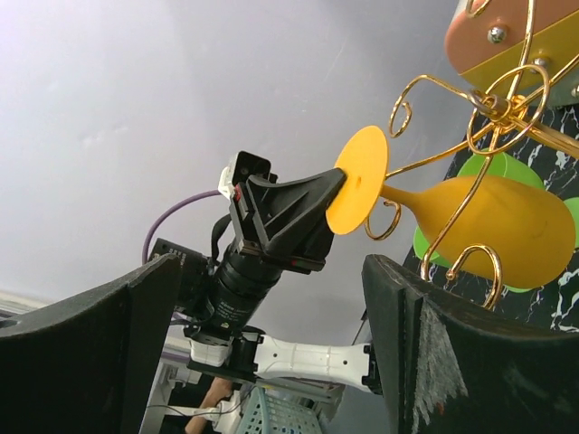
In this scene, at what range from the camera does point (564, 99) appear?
1.659ft

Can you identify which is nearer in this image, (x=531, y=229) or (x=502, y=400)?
(x=502, y=400)

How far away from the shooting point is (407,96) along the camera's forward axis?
75.9cm

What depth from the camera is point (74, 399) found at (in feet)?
0.237

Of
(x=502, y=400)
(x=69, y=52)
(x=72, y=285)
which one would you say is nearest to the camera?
(x=502, y=400)

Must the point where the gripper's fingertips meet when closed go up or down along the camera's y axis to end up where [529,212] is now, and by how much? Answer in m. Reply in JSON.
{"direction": "up", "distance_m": 0.022}

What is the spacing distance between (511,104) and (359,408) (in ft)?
2.462

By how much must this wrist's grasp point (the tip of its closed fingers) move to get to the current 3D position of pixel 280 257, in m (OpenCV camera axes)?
(0.000, 0.012, 0.133)

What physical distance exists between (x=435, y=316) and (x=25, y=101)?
0.819 meters

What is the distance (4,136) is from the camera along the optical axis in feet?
2.188

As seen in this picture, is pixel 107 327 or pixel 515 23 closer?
pixel 107 327

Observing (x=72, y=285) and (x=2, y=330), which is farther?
(x=72, y=285)

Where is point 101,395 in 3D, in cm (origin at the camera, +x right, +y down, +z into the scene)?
(-4.5, 4.1, 8.3)

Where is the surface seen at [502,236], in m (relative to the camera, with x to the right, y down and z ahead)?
(0.148, 0.011, 0.246)

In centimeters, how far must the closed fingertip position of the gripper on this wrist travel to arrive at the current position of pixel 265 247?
13.0

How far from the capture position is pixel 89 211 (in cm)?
72.5

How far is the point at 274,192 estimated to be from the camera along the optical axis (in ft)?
1.021

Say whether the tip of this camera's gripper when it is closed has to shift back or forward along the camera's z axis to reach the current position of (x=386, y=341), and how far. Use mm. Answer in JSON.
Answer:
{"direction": "back", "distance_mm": 33}

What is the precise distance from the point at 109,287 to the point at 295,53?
2.307 feet

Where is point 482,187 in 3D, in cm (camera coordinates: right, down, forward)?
(13.7, -2.3, 25.1)

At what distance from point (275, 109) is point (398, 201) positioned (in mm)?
536

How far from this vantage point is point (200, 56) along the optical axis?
0.683 metres

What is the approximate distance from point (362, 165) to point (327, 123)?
542mm

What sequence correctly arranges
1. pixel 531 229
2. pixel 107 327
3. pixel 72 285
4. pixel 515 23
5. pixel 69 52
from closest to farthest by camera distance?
pixel 107 327 < pixel 531 229 < pixel 515 23 < pixel 69 52 < pixel 72 285

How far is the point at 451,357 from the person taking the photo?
0.239 ft

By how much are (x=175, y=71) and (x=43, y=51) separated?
0.232 m

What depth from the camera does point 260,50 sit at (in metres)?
0.696
